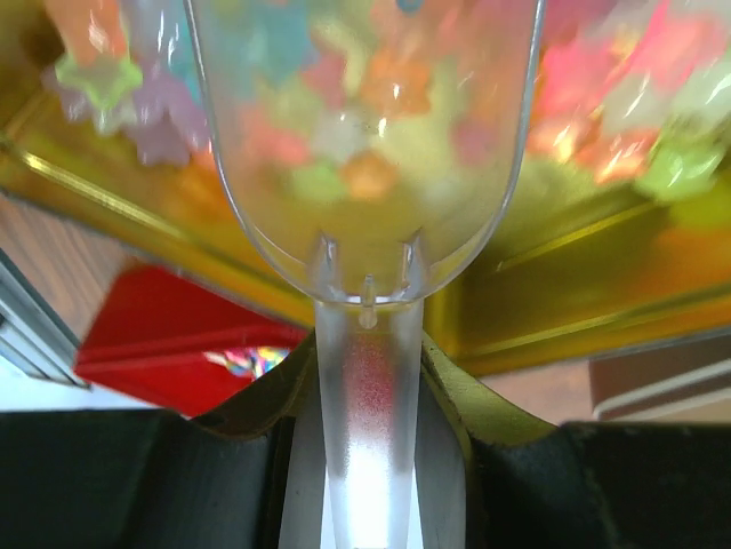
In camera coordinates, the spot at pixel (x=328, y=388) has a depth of 111 mm.
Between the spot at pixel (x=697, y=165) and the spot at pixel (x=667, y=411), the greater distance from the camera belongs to the spot at pixel (x=667, y=411).
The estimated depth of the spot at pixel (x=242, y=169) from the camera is 95 mm.
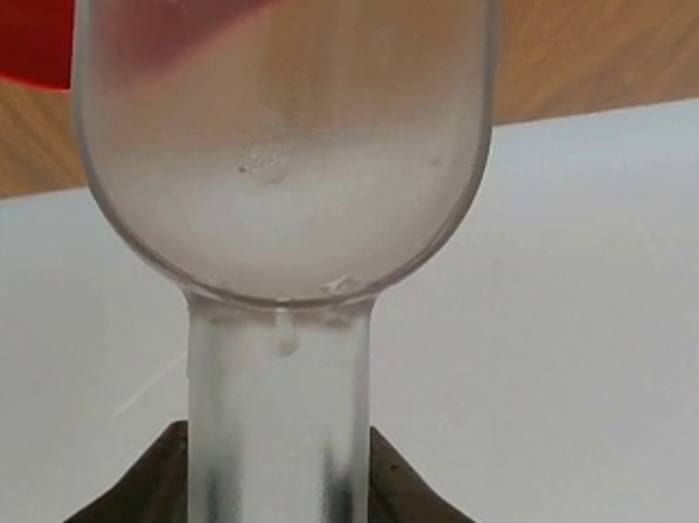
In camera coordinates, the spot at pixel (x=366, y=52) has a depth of 100 mm.
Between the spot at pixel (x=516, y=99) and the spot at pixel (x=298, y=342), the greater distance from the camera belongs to the spot at pixel (x=516, y=99).
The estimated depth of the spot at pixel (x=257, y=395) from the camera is 105 mm.
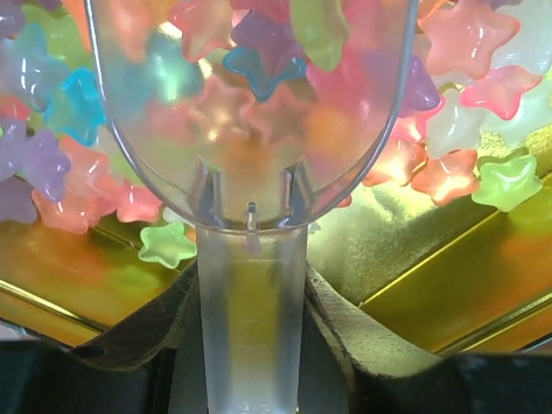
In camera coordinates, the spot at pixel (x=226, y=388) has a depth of 112 mm.
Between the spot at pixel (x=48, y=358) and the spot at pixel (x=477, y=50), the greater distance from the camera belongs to the spot at pixel (x=477, y=50).
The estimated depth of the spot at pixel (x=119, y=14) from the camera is 87 mm.
